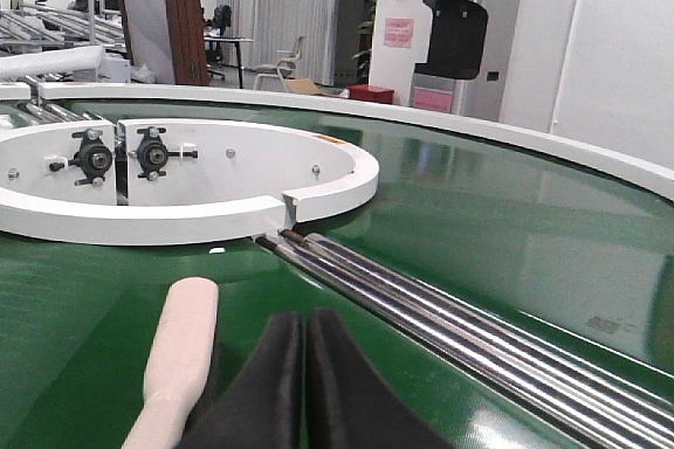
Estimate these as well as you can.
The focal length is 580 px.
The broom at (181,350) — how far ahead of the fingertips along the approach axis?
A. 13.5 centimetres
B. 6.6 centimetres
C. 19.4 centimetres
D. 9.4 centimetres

C

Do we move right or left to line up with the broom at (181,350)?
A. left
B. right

A

